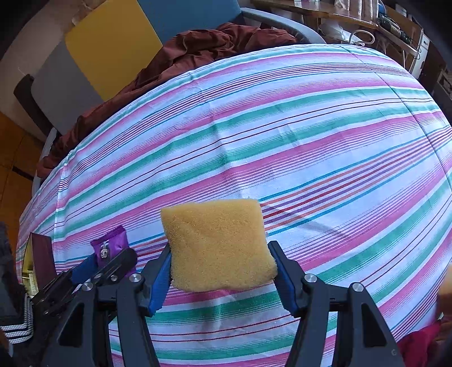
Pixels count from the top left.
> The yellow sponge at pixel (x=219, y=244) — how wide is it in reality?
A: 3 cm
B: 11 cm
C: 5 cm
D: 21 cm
C
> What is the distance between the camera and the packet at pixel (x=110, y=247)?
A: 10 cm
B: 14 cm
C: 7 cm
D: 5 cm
B
